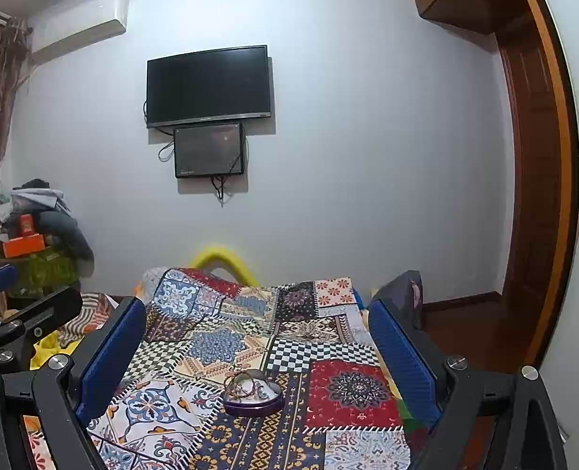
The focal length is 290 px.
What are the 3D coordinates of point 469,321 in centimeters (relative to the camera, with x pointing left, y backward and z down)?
(-125.9, -168.5, 60.2)

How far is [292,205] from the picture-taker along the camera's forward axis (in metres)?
1.671

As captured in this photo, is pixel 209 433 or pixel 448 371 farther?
pixel 209 433

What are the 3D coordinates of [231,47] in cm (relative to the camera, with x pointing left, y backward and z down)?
(30.1, -139.5, -106.4)

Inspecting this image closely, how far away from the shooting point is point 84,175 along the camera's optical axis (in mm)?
1554

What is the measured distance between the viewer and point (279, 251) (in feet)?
5.660

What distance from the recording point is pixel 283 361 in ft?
1.871

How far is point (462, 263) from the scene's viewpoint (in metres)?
1.818

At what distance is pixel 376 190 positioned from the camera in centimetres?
167.6

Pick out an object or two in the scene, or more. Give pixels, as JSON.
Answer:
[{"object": "bed", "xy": [340, 468]}]

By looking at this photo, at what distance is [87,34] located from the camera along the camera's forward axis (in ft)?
4.176

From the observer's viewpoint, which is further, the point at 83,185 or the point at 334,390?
the point at 83,185

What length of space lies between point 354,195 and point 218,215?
798 mm

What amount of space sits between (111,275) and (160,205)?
634 mm

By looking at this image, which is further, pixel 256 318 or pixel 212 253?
pixel 212 253

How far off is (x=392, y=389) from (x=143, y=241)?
165.0 centimetres

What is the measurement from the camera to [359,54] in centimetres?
149.7

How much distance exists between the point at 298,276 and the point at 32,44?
2632 millimetres
